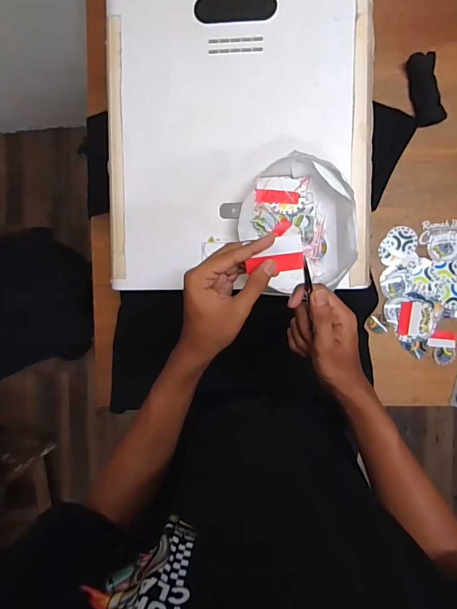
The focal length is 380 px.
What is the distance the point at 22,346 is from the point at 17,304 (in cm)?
12.0

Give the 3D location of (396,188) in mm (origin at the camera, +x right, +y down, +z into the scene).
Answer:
(323, -222, 728)

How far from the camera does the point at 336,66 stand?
22.06 inches

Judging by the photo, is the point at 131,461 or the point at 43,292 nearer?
the point at 131,461

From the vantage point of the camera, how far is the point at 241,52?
57.3 cm

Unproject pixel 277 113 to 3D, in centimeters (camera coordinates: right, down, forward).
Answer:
(7.4, -28.9, 57.2)

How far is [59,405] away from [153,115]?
1.369 metres

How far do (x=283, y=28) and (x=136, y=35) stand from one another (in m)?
0.225

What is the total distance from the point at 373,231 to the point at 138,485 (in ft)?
1.962

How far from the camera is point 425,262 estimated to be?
0.722 meters

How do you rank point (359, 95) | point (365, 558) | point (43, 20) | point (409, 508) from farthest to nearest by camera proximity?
point (43, 20) > point (365, 558) > point (359, 95) > point (409, 508)

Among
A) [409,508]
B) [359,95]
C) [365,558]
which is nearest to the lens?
[409,508]

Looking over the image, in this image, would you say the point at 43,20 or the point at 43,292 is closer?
the point at 43,292

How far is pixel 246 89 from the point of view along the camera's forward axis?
1.886 feet

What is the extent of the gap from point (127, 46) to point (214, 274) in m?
0.436

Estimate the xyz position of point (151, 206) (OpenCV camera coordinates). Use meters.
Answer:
(-0.120, -0.153, 0.593)

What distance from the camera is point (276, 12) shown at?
1.850 feet

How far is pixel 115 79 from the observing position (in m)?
0.590

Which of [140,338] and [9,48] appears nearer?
[140,338]

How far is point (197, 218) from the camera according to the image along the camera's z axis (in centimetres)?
58.9

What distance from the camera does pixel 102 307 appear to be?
75.5 cm

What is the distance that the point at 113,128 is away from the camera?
1.957 feet

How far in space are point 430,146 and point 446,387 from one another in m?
0.459
